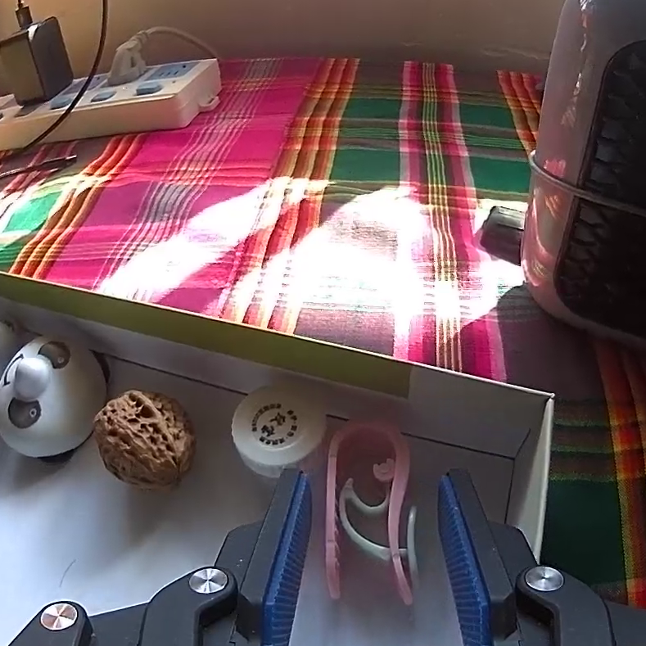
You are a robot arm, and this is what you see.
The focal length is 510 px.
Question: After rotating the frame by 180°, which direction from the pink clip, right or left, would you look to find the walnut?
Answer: right

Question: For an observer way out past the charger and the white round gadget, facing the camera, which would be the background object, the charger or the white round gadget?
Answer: the white round gadget

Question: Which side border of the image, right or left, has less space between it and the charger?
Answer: left

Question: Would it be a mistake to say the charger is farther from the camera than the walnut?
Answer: no

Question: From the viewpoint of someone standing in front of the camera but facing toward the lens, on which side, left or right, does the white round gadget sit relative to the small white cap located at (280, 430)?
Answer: right

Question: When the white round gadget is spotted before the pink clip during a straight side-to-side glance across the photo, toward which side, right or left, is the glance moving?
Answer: right

